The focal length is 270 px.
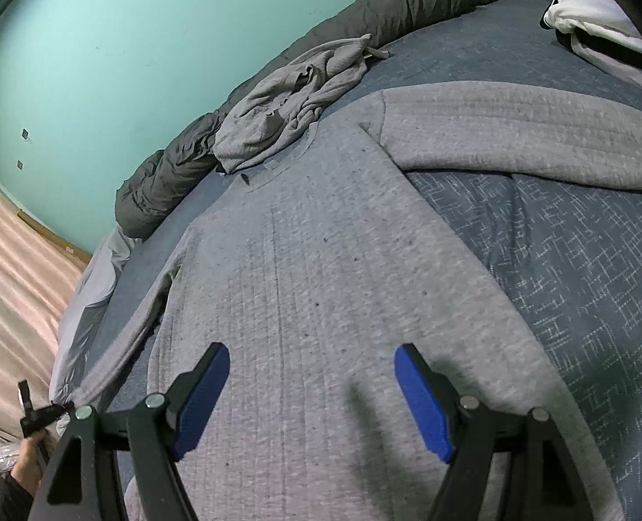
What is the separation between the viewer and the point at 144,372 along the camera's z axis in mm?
360

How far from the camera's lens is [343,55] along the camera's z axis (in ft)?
1.779

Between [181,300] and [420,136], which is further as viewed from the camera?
[181,300]

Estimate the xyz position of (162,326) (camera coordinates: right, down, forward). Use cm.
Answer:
(-24.7, 10.1, 36.0)

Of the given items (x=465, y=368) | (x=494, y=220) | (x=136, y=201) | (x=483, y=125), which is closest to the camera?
(x=465, y=368)

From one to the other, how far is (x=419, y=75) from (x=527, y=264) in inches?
16.54

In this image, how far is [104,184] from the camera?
3.712 ft

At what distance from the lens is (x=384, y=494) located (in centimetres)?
10.1

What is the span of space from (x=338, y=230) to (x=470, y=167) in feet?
0.446

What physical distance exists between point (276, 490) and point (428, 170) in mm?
301

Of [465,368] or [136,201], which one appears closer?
[465,368]

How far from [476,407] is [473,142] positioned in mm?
231

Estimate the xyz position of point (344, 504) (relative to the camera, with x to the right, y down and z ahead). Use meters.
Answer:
(0.015, 0.139, 0.106)

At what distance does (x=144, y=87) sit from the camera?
84.3 cm

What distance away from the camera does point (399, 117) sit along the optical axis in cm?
29.0

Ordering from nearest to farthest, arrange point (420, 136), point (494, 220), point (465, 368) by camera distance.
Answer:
point (465, 368) < point (494, 220) < point (420, 136)

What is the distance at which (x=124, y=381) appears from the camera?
39.1 centimetres

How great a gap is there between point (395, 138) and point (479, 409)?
28.0 centimetres

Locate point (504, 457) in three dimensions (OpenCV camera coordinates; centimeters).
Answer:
(9.0, 9.2, 8.0)

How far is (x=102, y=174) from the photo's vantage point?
1089 millimetres

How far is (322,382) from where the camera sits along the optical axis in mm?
175

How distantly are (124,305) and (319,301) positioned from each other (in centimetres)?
77.8

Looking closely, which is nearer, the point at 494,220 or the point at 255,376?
the point at 494,220
